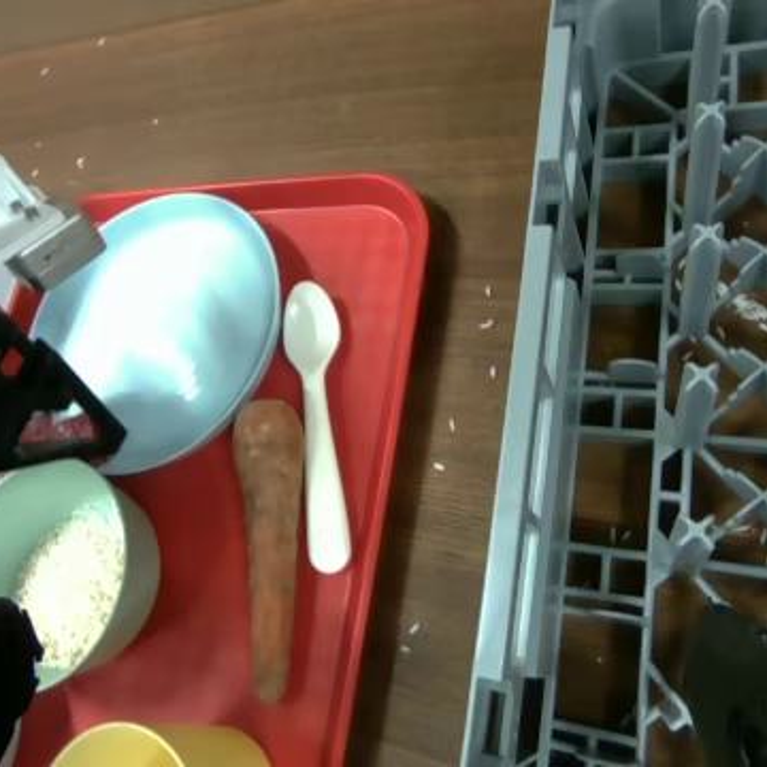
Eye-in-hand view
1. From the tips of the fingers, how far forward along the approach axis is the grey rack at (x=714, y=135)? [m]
0.205
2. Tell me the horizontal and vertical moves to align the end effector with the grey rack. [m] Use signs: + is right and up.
(0.135, 0.048)
